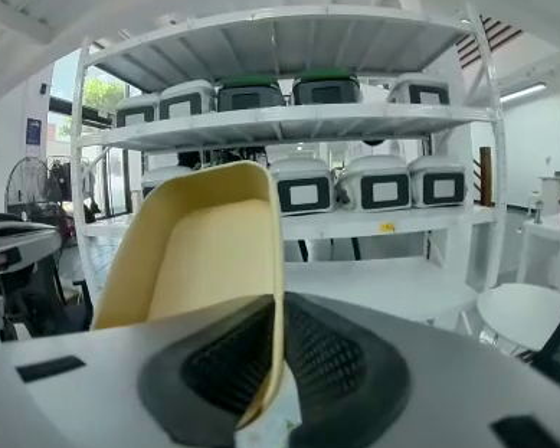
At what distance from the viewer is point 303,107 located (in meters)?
0.66

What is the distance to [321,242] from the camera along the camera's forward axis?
9.154 feet

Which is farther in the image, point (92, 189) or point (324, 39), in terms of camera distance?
point (92, 189)

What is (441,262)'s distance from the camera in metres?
1.22

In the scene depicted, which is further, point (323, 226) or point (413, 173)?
point (413, 173)

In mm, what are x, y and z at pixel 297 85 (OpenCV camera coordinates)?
(74, -574, 792)

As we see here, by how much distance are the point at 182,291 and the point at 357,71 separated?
4.811 feet

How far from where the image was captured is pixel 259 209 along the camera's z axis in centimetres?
16.3

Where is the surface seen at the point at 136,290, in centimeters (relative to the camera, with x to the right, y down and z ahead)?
(-10.1, 5.0, 13.8)

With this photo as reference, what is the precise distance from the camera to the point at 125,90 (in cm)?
423.6

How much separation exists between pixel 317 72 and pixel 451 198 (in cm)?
83.3

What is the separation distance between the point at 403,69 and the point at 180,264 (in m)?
1.58

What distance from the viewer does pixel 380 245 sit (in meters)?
2.79

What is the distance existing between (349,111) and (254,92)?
419 millimetres

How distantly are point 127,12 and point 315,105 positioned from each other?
180.0 centimetres

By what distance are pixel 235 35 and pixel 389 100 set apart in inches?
31.73

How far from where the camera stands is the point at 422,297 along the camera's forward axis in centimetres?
92.0

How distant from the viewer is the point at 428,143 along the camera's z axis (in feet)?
3.86

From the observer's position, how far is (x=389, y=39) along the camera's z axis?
74.7 cm

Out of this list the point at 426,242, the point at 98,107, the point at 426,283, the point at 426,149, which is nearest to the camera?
the point at 426,283

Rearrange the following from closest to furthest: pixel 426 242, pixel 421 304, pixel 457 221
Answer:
pixel 457 221, pixel 421 304, pixel 426 242

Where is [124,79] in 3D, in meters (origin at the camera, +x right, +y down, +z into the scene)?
(-0.959, -0.838, 0.967)
